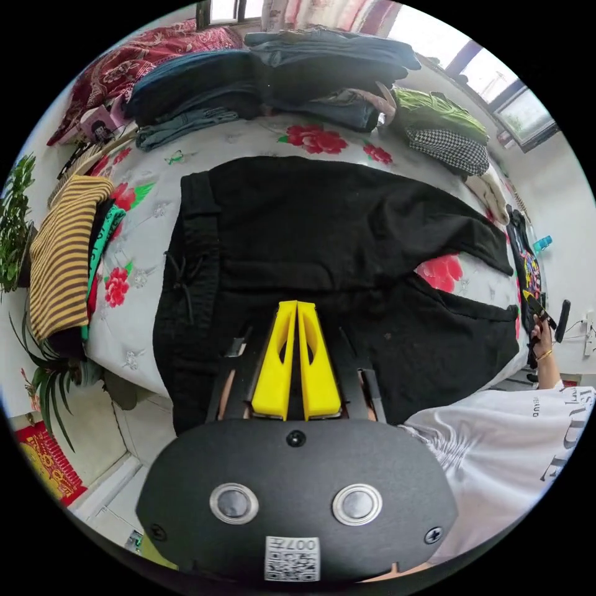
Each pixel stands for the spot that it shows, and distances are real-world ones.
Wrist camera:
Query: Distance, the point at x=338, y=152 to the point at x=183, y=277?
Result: 517 millimetres
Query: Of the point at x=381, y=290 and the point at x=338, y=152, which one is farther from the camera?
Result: the point at x=338, y=152
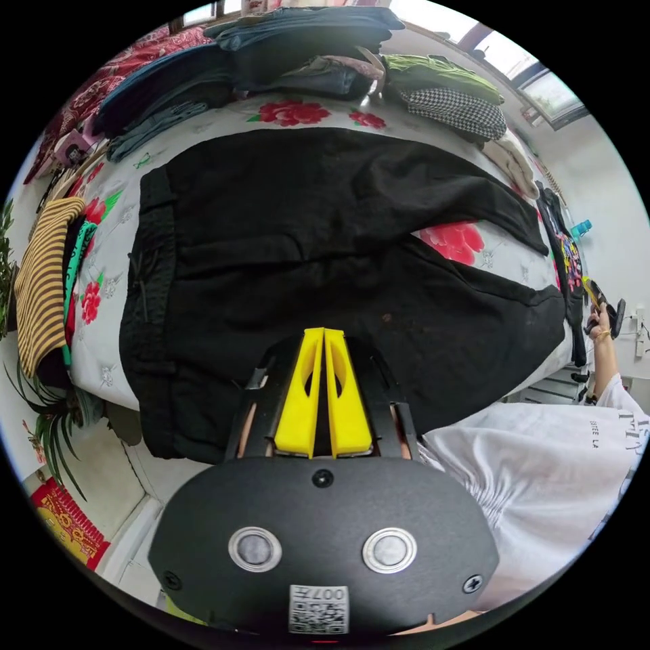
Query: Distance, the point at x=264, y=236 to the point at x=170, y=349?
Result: 212 millimetres
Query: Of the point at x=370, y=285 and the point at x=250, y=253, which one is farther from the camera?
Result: the point at x=370, y=285
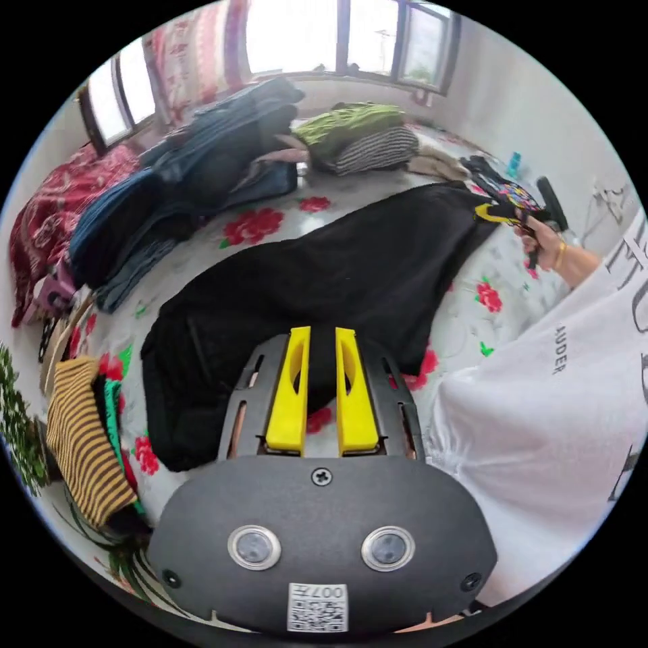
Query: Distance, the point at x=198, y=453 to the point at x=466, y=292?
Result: 693 millimetres
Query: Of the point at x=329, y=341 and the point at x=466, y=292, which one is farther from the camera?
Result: the point at x=466, y=292
